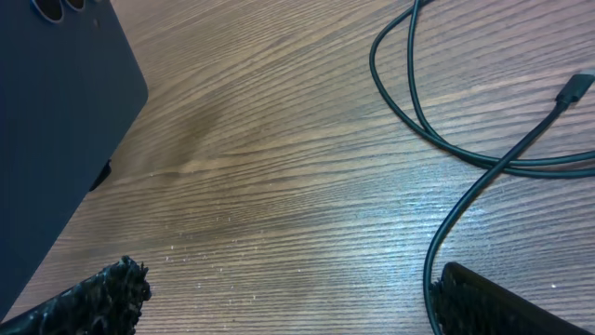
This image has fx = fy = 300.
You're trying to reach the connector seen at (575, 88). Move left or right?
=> right
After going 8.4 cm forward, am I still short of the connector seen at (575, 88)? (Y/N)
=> Y
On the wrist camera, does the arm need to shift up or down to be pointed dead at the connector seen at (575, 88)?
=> up
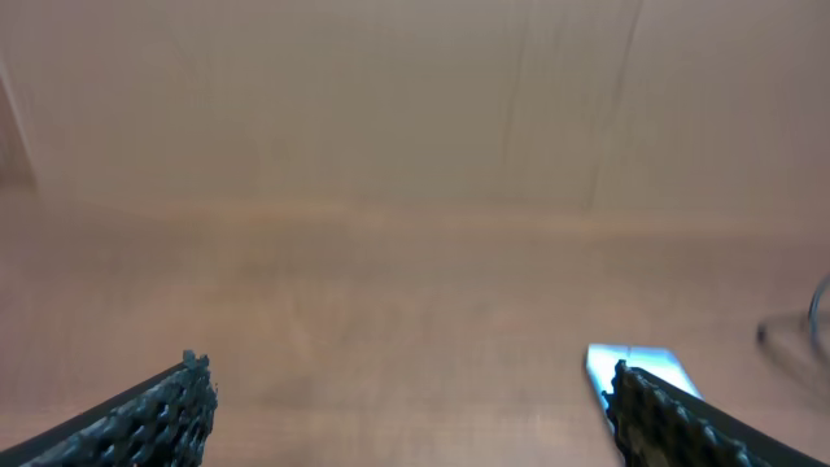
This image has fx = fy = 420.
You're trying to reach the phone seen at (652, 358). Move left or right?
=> right
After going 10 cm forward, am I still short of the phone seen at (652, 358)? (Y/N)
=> Y
